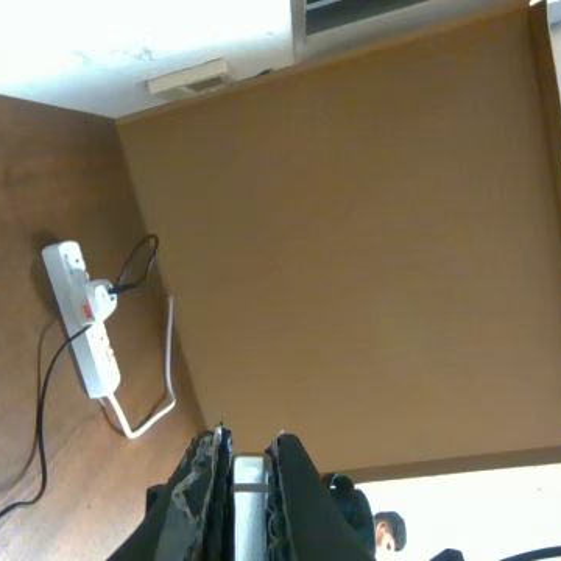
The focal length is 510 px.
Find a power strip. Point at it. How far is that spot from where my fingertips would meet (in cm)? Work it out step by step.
Where the fingertips would meet: pixel (253, 460), depth ≈ 9.5 cm
Power strip: pixel (61, 256), depth ≈ 62.6 cm
Ahead = object depth - fingertip depth = 62.6 - 9.5 = 53.1 cm
Right of the fingertips ≈ -24.2 cm
Down from the fingertips ≈ -6.5 cm
Straight-line distance = √(ahead² + right² + down²) = √(53.1² + (-24.2)² + (-6.5)²) = 58.7 cm
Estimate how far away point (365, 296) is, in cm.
99.3
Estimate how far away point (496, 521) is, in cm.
286.2
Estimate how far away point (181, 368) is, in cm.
104.3
